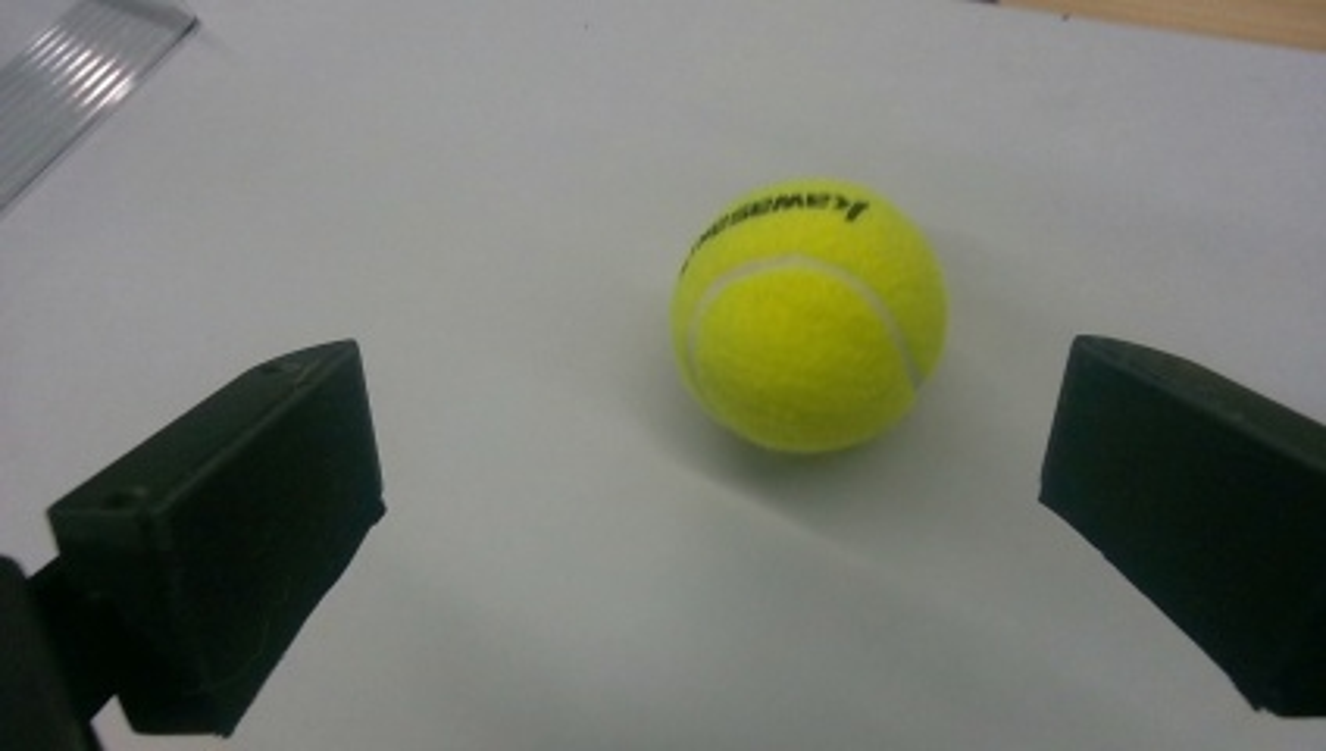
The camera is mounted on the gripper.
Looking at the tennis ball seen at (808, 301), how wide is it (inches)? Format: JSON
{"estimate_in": 2.4}
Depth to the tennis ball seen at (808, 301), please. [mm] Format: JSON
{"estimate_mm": 141}
